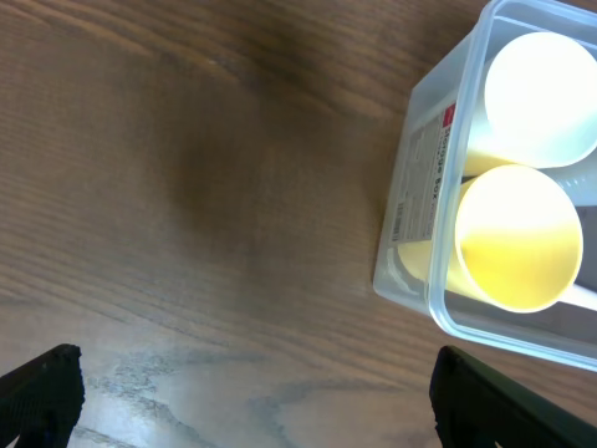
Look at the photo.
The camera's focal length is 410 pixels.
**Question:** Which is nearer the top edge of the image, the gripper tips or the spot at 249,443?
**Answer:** The gripper tips.

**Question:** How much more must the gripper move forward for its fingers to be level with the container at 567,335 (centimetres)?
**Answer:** 16.9 centimetres.

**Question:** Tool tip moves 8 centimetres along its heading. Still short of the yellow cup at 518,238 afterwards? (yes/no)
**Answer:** Yes.

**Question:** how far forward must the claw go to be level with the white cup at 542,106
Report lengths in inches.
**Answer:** 6.3 inches.

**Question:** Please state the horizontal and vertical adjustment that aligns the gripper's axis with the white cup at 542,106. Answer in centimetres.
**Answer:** Right: 16.2 centimetres, then up: 3.3 centimetres.

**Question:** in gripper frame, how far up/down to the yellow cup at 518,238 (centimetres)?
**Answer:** Down: 4.1 centimetres.

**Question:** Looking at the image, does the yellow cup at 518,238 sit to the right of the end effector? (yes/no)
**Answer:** Yes.

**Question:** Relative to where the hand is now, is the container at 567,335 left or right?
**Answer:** Right.

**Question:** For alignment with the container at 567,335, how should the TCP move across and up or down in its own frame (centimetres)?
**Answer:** Right: 24.4 centimetres, then down: 14.1 centimetres.

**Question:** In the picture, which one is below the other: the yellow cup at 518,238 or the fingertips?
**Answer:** The fingertips.

